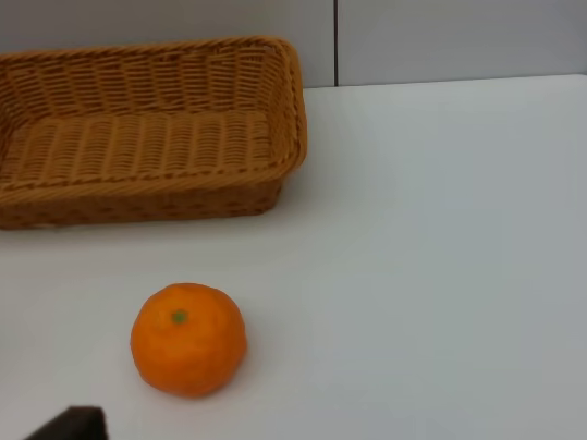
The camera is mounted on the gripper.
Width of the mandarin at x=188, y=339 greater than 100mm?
nope
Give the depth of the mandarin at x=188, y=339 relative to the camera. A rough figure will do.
0.41m
